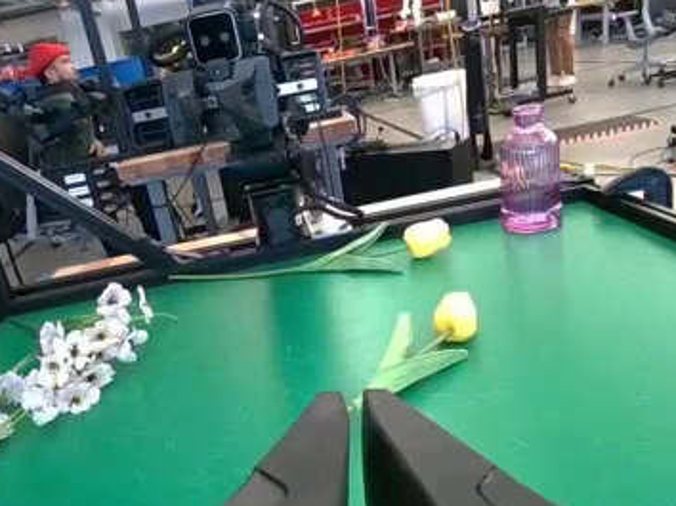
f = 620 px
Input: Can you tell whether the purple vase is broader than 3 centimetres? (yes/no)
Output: yes
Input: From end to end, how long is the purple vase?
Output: 13.0 centimetres
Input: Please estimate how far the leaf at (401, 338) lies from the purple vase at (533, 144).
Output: 28.8 centimetres
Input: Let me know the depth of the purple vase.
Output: 62.9 centimetres
